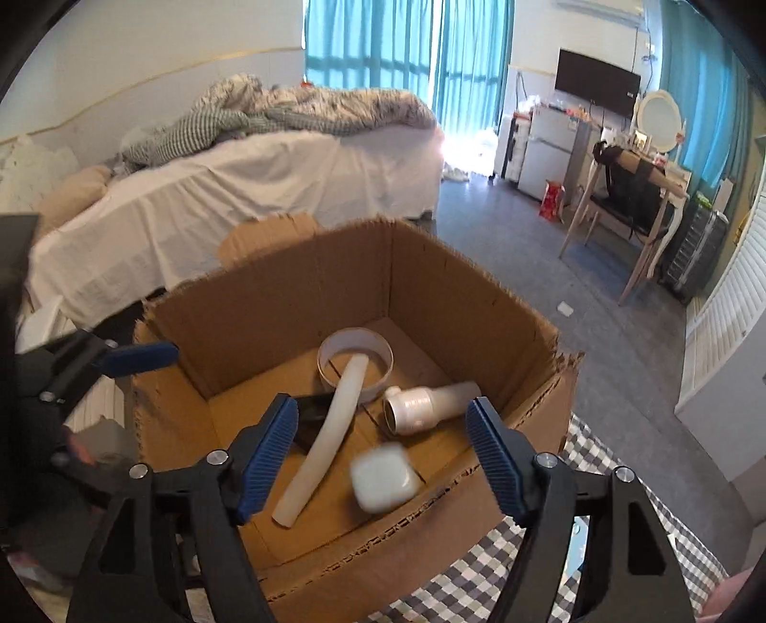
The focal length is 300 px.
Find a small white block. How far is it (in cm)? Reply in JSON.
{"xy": [386, 477], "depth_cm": 20.7}
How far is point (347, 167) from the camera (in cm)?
108.3
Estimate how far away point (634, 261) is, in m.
1.562
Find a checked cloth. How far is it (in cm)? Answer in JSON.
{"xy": [479, 566], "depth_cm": 16.2}
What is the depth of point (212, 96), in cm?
78.9
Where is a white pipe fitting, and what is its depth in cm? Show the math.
Pixel: (426, 405)
Edge pixels: (431, 387), (434, 428)
Size in the image = √((434 - 431)² + (428 - 387)²) = 41 px
True size ≈ 3.9 cm
Distance = focal length · true size / size in the image = 300 · 3.9 / 41 = 28.5 cm
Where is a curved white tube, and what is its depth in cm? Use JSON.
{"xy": [331, 432], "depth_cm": 23.5}
